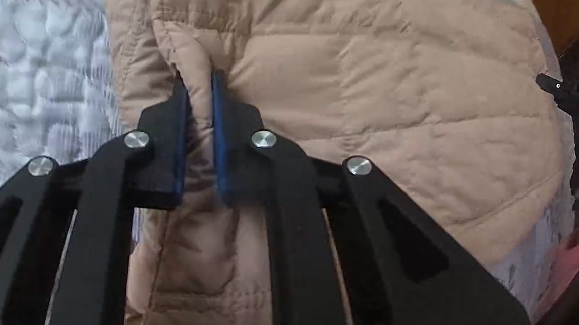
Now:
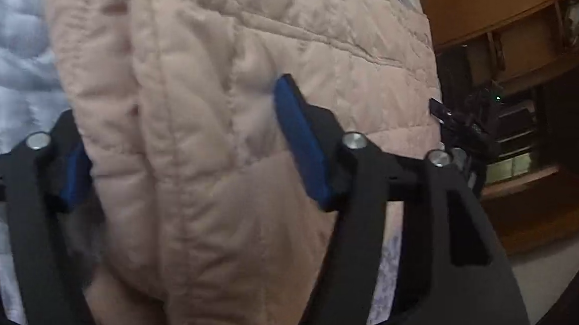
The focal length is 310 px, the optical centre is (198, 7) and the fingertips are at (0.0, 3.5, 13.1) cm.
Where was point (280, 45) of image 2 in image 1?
[305, 44]
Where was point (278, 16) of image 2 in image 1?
[301, 20]
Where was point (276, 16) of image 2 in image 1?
[298, 20]
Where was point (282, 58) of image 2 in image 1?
[308, 55]
